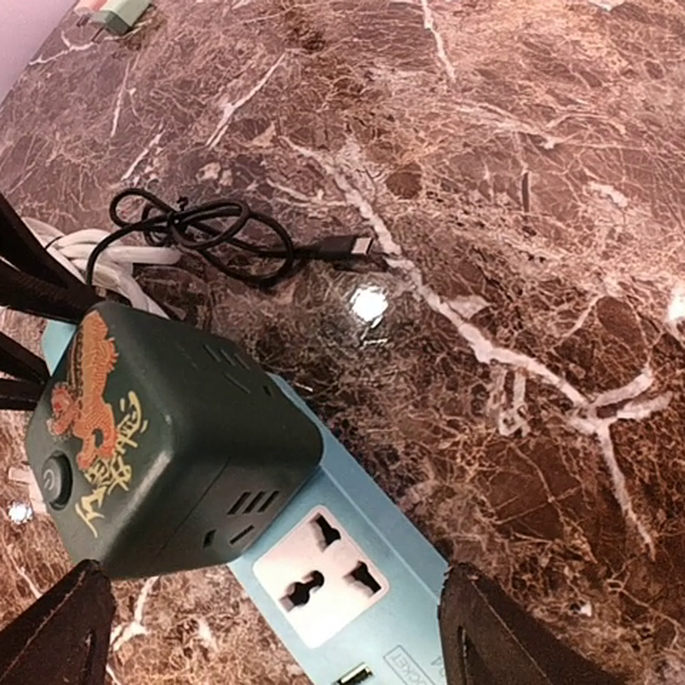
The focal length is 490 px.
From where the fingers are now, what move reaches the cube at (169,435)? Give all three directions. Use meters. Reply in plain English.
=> 0.022 m left, 0.030 m up and 0.015 m forward from the fingertips.
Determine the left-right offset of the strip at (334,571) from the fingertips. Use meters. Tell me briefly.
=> Should be 0.016 m right.
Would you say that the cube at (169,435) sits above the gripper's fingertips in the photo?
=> Yes.
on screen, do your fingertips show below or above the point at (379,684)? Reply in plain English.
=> The fingertips appear above the point at (379,684) in the shot.
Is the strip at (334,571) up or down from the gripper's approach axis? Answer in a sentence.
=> In the gripper frame, pointing straight at the strip at (334,571) requires the gripper to move down.
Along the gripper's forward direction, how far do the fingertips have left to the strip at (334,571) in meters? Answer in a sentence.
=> That'd be 0.028 m.
